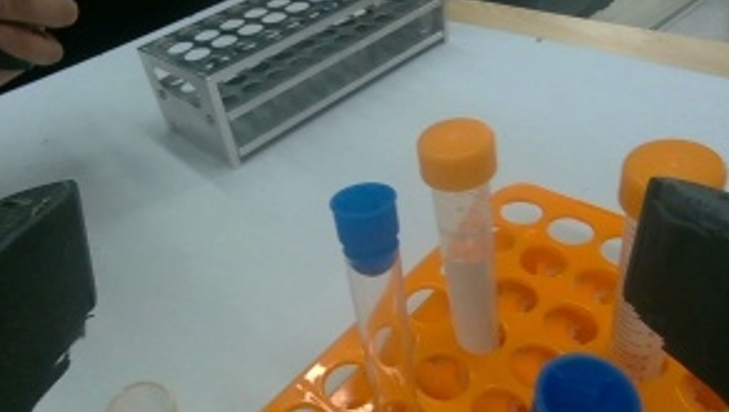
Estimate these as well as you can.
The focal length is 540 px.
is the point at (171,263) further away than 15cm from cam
yep
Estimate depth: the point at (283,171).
37.6cm
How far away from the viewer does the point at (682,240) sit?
8.0cm
